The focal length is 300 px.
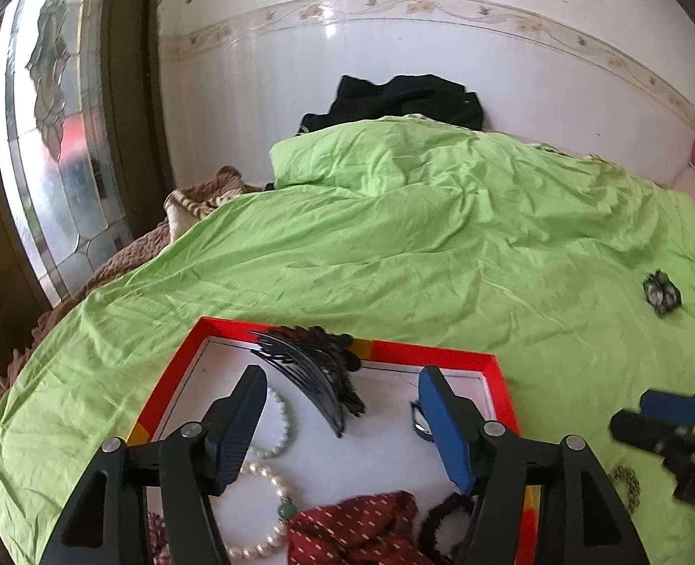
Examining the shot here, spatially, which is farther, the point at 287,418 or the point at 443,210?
the point at 443,210

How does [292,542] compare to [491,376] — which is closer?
[292,542]

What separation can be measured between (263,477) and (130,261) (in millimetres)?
434

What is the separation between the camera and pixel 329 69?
2.152 feet

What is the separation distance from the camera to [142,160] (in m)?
0.720

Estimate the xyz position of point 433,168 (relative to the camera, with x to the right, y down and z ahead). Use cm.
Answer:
(15.4, -20.5, 48.5)

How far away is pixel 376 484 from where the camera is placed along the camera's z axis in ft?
0.516

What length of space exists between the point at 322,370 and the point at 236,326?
0.095 metres

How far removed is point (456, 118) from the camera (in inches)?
21.08

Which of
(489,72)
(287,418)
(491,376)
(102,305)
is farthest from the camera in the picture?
(489,72)

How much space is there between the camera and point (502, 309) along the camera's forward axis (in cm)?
31.7

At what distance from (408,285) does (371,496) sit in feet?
0.819

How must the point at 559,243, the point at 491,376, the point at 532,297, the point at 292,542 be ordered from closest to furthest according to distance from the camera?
the point at 292,542, the point at 491,376, the point at 532,297, the point at 559,243

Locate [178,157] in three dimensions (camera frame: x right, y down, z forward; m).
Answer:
(-0.589, -0.446, 0.845)

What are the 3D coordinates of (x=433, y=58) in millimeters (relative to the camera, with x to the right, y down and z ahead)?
(221, -578, 574)

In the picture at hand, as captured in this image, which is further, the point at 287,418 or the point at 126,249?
the point at 126,249

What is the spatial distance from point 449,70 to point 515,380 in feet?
2.410

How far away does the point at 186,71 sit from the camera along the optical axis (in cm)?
69.9

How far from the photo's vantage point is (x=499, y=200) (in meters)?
0.441

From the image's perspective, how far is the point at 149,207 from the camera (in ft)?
2.616

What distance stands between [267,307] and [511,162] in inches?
18.49

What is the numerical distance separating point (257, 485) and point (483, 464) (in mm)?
150

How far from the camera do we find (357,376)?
0.760 feet
